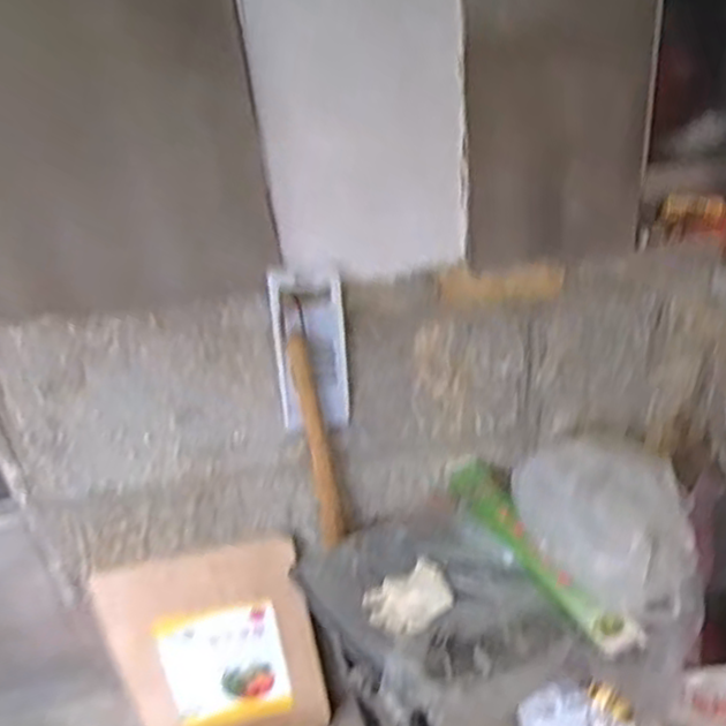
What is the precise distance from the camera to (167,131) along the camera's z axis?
124.9cm

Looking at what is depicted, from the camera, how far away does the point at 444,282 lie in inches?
55.14

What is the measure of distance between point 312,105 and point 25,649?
1.230 m

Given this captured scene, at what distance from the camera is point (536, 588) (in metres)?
1.231

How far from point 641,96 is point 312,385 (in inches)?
26.75

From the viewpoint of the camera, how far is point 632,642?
1116 mm

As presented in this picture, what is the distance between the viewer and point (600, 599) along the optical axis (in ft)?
3.828

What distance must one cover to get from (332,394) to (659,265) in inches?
24.36

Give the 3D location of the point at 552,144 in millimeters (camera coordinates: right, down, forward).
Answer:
(306, -323, 1357)

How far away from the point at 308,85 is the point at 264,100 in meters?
0.061

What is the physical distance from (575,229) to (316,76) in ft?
1.488

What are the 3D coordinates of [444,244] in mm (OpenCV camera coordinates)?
(141, -171, 1378)

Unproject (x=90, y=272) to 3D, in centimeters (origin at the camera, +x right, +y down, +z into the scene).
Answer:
(-35.1, -9.9, 129.8)

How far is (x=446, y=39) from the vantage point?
126.3 cm

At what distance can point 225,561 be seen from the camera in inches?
58.76

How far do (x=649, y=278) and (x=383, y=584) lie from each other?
0.718 metres

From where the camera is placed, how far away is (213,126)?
1.250m

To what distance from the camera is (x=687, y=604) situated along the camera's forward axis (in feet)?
4.019
